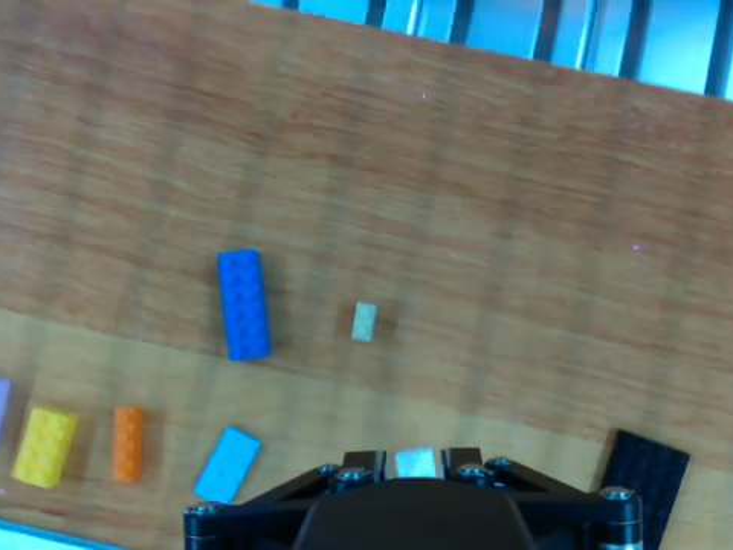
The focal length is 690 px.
what is distance of the blue block at (242, 303) to the camera
Options: 30.9 centimetres | 18.5 centimetres | 11.0 centimetres
Answer: 30.9 centimetres
How far is it from the blue block at (242, 303) over to the cyan block at (229, 462)?
Options: 7.0 centimetres | 4.1 centimetres
Answer: 7.0 centimetres
How far is the spot at (148, 361) from where the picture was taken?
Options: 16.2 centimetres | 8.2 centimetres | 32.1 centimetres
Answer: 32.1 centimetres
Find the depth of the cyan block at (229, 462).
Options: 67.8 centimetres | 30.9 centimetres
Answer: 30.9 centimetres
Where along the depth axis is the spot at (290, 362), counting from the camera?
Options: 16.4 centimetres | 31.5 centimetres | 8.5 centimetres | 4.4 centimetres
Answer: 31.5 centimetres
